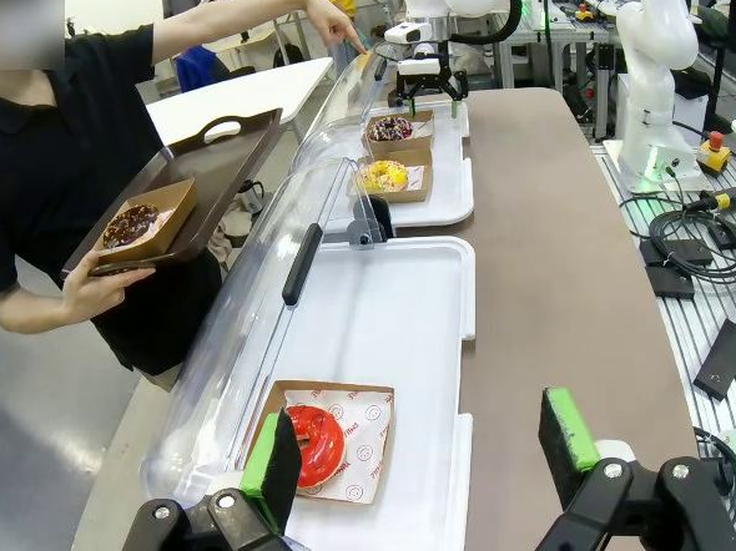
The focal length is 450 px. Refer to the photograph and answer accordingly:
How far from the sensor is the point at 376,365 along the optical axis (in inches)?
19.80

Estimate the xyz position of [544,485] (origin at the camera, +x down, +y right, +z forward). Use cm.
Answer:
(20.6, 17.4, 38.9)

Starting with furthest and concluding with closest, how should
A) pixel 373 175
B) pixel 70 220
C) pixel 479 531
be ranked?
pixel 373 175 > pixel 70 220 > pixel 479 531

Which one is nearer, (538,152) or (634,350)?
(634,350)

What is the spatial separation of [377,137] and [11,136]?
663 millimetres

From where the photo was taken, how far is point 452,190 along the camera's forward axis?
74.6cm

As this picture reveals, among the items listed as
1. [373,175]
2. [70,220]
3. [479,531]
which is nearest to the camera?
[479,531]

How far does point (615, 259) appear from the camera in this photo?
59.8 cm

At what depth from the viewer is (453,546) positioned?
1.153 ft

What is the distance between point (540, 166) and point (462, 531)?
65.3 centimetres

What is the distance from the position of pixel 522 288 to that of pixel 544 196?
226 millimetres

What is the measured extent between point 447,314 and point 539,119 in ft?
2.014

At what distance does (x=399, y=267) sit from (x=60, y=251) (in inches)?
18.89

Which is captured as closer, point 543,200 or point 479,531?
point 479,531

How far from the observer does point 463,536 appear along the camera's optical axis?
1.176 feet

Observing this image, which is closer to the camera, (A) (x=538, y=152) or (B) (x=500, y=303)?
(B) (x=500, y=303)

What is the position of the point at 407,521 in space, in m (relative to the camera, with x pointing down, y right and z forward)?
(0.227, 0.036, 0.375)

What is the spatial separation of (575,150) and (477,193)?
10.73 inches

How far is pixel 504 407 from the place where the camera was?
18.00 inches

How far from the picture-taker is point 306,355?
52.2 centimetres

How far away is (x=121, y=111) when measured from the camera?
1.947ft

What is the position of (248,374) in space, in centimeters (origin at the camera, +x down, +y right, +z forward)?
(11.5, -13.9, 50.6)

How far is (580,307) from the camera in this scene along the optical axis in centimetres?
54.5
